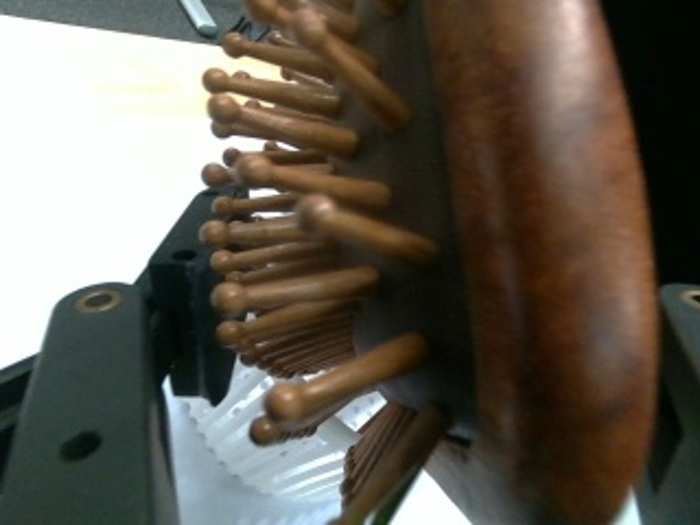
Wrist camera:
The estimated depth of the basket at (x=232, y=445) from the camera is 182 millimeters.
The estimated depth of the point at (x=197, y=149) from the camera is 282 millimeters.
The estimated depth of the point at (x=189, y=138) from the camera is 282 millimeters.
